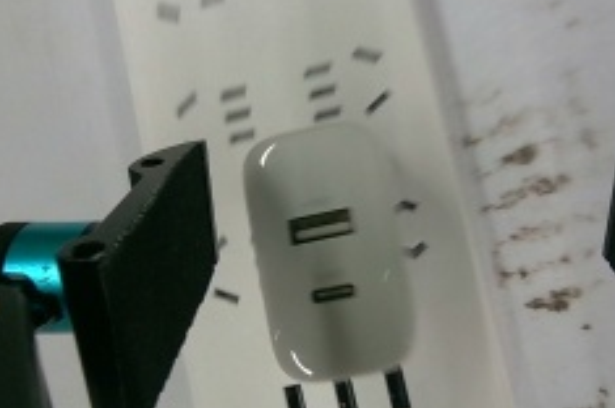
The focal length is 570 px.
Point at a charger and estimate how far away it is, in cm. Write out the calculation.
Pixel: (331, 249)
Opposite edges: (313, 127), (349, 378)
Apparent size = √((349 − 313)² + (378 − 127)²) = 254 px
True size ≈ 6.9 cm
Distance = focal length × true size ÷ apparent size = 570 × 6.9 ÷ 254 = 15.5 cm
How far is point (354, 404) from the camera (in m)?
0.152
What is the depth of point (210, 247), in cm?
10.8
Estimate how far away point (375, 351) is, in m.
0.151
